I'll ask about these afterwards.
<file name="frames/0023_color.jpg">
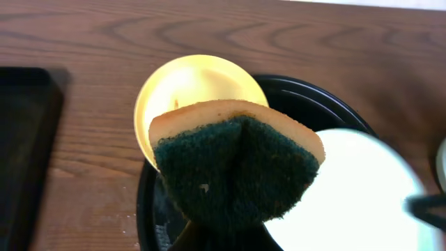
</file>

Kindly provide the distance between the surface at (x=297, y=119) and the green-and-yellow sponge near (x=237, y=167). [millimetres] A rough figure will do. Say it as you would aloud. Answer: three hundred eleven millimetres
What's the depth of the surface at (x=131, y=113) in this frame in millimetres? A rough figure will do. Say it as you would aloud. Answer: three hundred forty millimetres
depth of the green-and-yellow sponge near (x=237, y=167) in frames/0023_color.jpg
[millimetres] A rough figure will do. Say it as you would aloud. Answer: seventy millimetres
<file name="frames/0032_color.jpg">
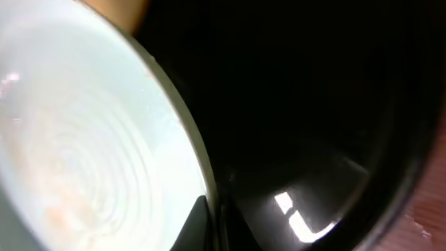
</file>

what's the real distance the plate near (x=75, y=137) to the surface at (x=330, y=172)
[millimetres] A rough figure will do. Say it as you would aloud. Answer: one hundred forty-eight millimetres
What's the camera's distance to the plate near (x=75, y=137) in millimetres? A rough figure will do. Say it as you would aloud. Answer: one hundred twenty-four millimetres
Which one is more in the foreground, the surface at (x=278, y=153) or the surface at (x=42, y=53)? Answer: the surface at (x=42, y=53)
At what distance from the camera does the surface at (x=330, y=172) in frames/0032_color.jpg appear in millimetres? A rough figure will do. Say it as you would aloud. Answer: one hundred sixty-five millimetres
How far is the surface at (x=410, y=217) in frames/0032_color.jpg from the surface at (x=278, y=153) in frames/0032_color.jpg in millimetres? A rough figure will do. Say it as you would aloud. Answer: eighty millimetres
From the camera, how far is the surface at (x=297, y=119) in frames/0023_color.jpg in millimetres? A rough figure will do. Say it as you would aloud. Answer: three hundred fifty-nine millimetres
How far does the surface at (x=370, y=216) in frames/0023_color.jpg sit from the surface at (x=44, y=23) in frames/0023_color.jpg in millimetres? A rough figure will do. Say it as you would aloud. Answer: five hundred fifty millimetres
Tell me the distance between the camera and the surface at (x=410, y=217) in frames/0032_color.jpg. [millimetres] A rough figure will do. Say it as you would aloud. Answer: one hundred fifty millimetres
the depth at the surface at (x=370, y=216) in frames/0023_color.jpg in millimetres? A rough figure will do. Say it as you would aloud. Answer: two hundred twenty-nine millimetres
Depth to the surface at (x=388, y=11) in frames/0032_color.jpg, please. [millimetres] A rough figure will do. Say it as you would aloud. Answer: one hundred thirty-six millimetres
